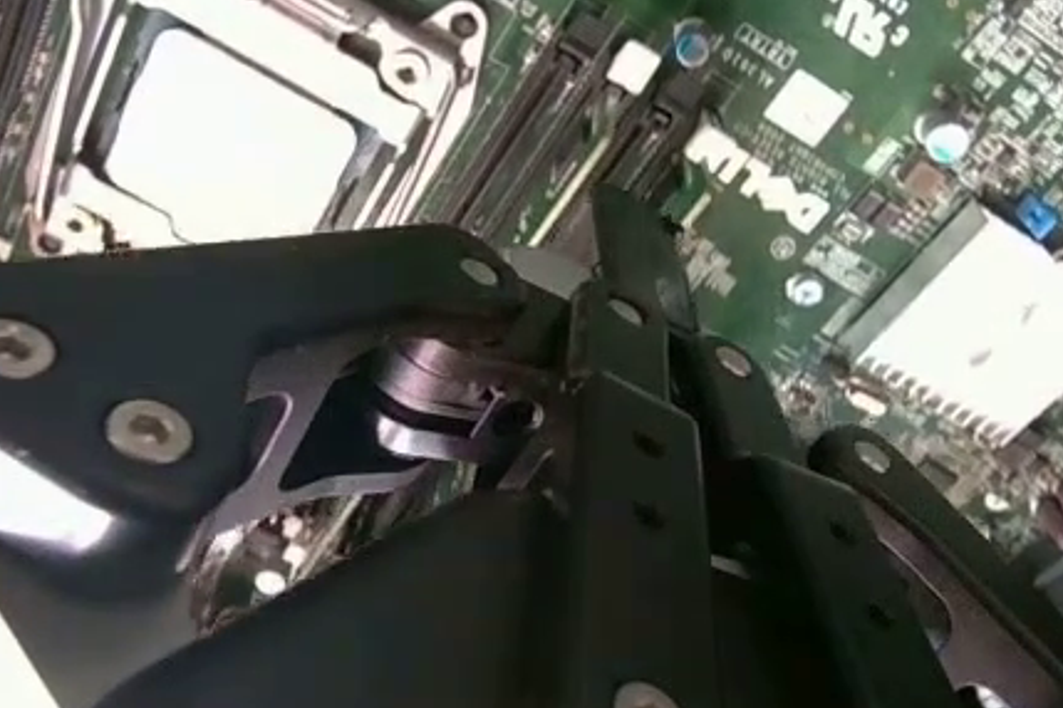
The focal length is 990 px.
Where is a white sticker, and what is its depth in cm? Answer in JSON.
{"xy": [809, 105], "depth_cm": 19.7}
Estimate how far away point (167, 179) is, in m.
0.205
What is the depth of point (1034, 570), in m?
0.251
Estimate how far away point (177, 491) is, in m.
0.072
